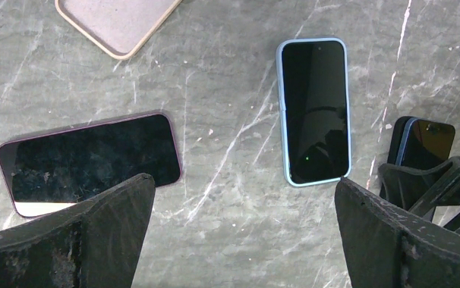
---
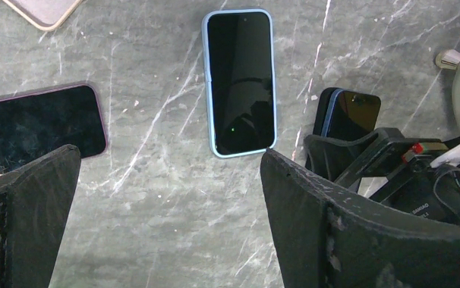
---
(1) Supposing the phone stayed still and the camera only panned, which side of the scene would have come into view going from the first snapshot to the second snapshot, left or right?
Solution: right
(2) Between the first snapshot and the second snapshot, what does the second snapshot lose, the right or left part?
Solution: left
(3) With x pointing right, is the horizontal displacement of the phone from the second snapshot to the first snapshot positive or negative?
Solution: positive
